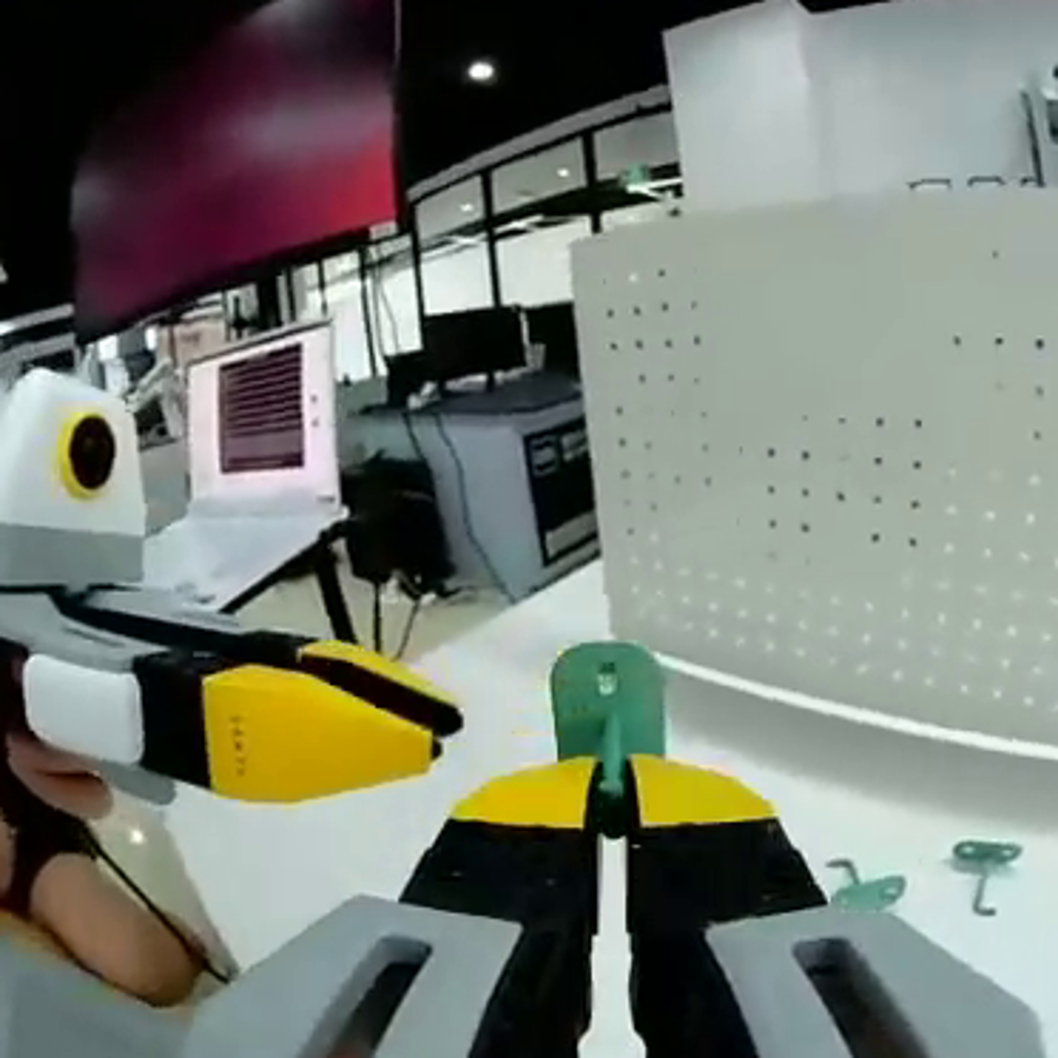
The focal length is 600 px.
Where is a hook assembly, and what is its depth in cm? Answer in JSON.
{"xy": [607, 703], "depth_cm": 12.9}
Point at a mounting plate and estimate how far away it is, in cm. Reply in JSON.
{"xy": [974, 459], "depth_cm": 31.6}
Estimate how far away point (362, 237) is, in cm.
53.5
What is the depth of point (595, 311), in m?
0.467
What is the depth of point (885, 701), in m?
0.394
